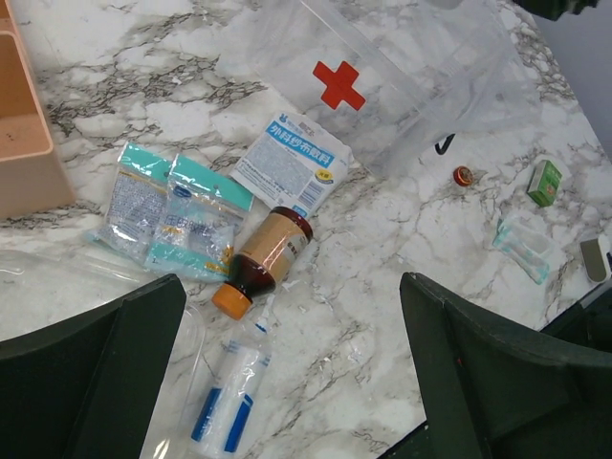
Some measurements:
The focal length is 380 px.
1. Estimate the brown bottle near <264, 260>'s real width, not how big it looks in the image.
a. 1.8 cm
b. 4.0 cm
b
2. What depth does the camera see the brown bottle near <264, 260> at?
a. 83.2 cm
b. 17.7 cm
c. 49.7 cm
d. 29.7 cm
d
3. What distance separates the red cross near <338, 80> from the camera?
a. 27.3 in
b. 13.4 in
b
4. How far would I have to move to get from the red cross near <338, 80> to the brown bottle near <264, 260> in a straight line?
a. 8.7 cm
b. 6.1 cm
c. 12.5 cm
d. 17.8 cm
d
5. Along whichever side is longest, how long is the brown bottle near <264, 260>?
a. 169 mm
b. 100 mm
b
